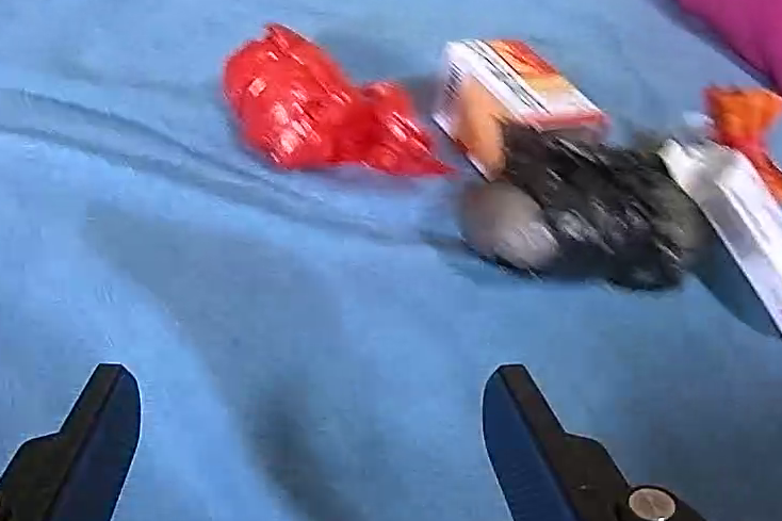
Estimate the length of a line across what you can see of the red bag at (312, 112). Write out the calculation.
Actual size ≈ 11.2 cm
Opposite edges: (225, 67), (431, 174)
Apparent size = √((431 − 225)² + (174 − 67)²) = 232 px
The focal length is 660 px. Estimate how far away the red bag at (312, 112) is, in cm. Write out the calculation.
Distance = focal length × actual size ÷ apparent size = 660 × 11.2 ÷ 232 = 31.9 cm
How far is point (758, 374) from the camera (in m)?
0.228
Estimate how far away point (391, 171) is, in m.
0.294
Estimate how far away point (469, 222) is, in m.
0.252
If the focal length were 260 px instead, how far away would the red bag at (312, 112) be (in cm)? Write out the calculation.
Distance = focal length × actual size ÷ apparent size = 260 × 11.2 ÷ 232 = 12.6 cm
